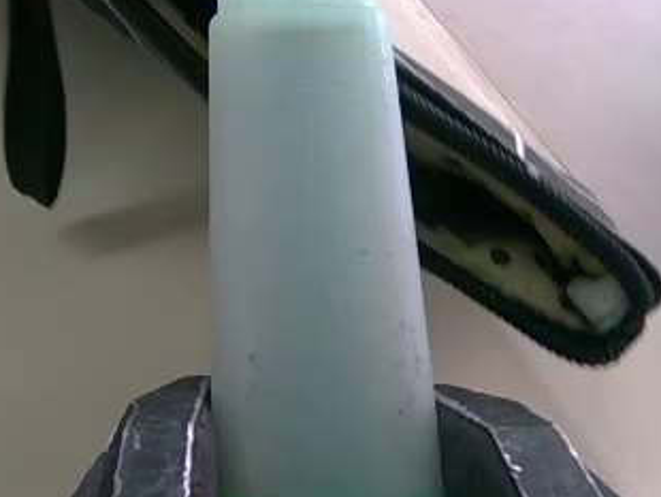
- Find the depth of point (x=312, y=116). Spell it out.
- ten centimetres
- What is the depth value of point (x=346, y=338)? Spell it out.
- nine centimetres
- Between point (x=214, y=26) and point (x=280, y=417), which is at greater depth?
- point (x=214, y=26)
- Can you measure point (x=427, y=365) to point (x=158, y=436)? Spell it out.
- three centimetres
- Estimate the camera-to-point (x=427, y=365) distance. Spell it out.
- nine centimetres
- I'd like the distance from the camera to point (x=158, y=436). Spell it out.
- eight centimetres
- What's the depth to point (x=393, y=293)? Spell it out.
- nine centimetres
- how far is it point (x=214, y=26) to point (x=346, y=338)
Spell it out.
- five centimetres
